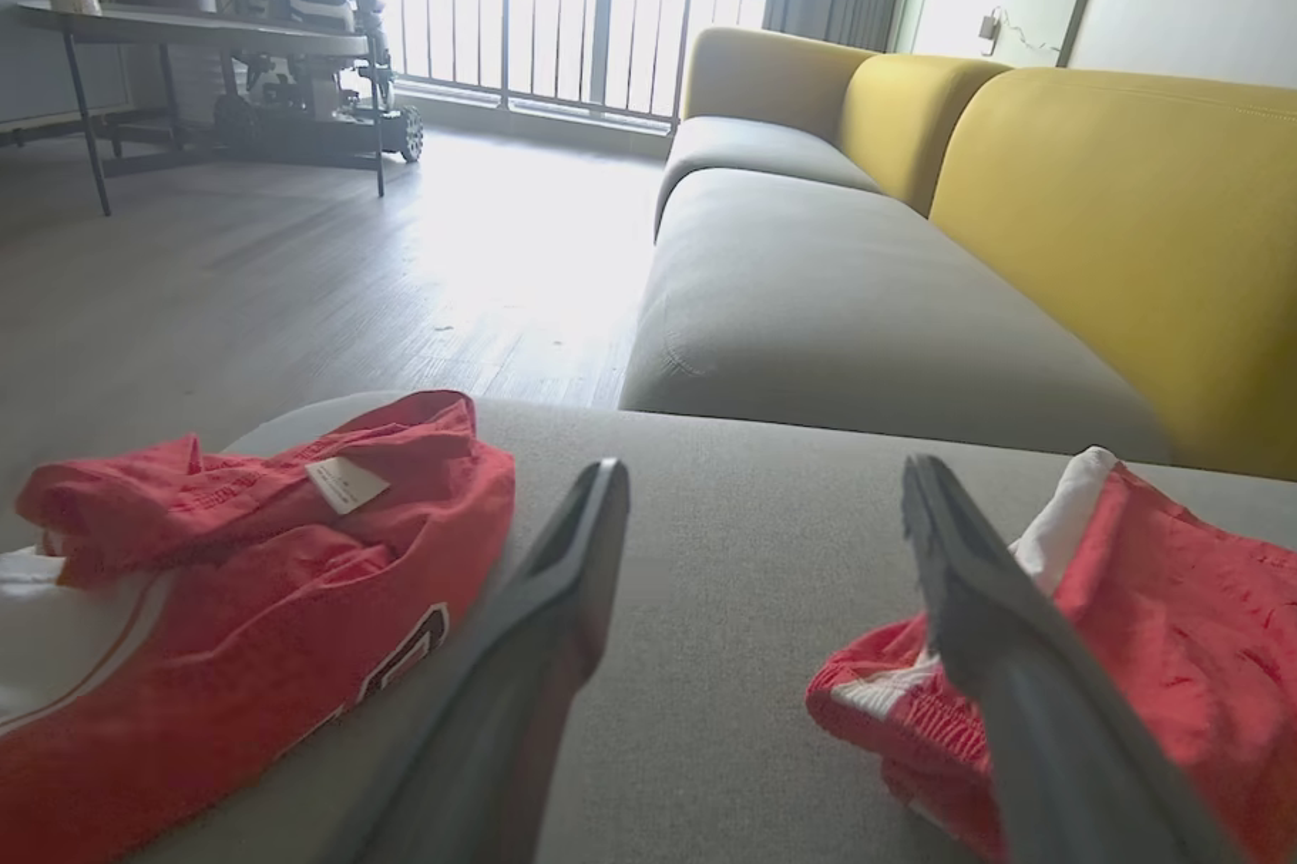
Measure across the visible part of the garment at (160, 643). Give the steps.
Real size: about 11.5 cm
Opposite edges: (57, 465), (243, 785)
Apparent size = sqrt((243 - 57)^2 + (785 - 465)^2) = 370 px
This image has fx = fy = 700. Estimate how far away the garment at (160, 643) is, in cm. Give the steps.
Distance = focal length * real size / apparent size = 700 * 11.5 / 370 = 21.8 cm
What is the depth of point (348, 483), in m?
0.297
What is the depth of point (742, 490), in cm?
39.9
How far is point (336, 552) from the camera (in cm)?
26.7
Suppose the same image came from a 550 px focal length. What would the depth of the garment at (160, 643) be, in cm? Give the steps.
Distance = focal length * real size / apparent size = 550 * 11.5 / 370 = 17.1 cm
